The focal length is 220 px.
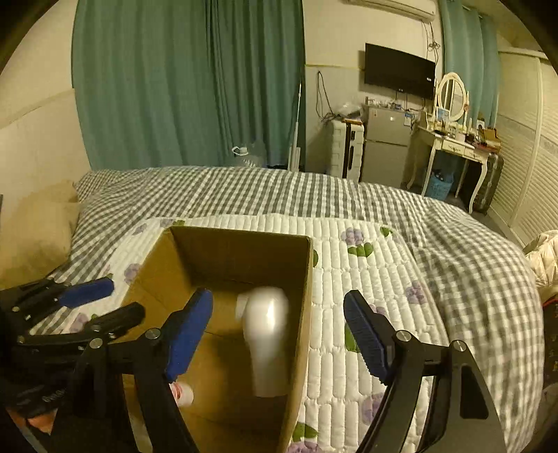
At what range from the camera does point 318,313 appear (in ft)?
0.882

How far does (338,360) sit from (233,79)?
2.379 metres

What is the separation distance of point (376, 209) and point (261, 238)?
0.306 metres

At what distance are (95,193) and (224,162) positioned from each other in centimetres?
188.5

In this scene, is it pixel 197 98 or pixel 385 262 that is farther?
pixel 197 98

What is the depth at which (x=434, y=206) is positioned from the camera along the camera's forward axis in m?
0.426

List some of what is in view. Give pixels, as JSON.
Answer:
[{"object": "white dryer", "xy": [267, 335]}]

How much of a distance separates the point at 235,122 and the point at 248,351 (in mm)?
2294

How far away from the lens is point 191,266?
0.304 meters

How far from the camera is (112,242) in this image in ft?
1.113

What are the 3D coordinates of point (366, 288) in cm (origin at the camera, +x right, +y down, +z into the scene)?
(12.3, 7.7, 27.9)

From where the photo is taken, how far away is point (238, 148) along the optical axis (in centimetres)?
163.9

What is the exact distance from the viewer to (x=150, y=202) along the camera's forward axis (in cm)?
46.3

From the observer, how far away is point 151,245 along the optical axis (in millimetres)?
374

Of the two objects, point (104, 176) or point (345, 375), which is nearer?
point (345, 375)

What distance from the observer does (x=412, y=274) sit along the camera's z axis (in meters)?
0.266

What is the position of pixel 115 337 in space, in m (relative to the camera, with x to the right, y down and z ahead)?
(-0.107, 0.068, 0.099)
